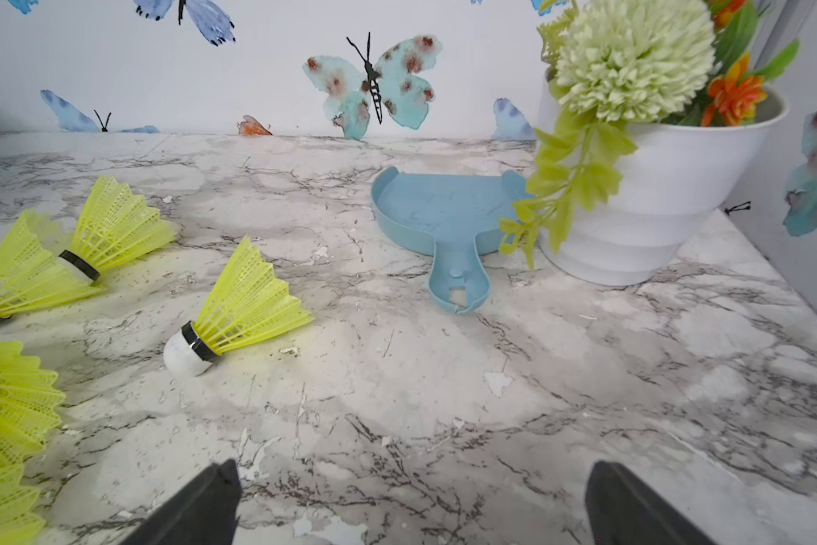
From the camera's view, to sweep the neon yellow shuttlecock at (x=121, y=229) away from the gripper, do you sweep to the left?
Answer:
yes
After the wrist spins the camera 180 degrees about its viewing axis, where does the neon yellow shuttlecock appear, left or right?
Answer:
right
